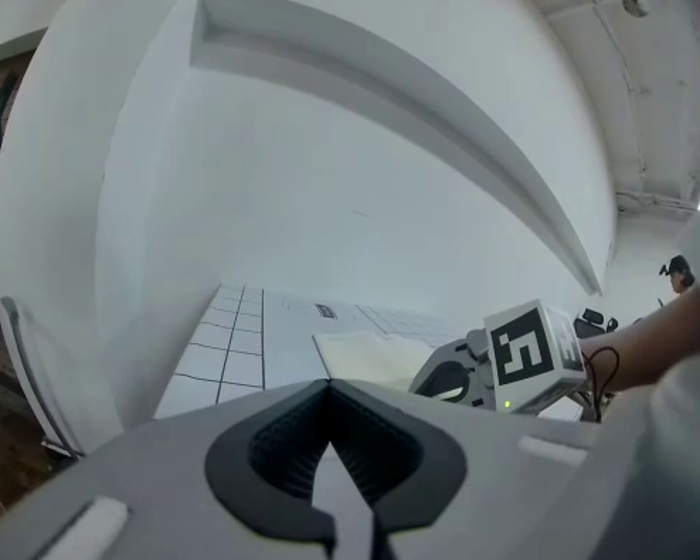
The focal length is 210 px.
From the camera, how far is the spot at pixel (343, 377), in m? Around 0.306 m.
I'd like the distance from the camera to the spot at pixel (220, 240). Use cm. Around 49.5 cm.
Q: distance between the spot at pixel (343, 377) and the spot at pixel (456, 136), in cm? Around 91.4 cm.
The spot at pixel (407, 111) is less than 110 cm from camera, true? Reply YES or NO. YES.
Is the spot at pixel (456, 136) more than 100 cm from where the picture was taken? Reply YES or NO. NO.
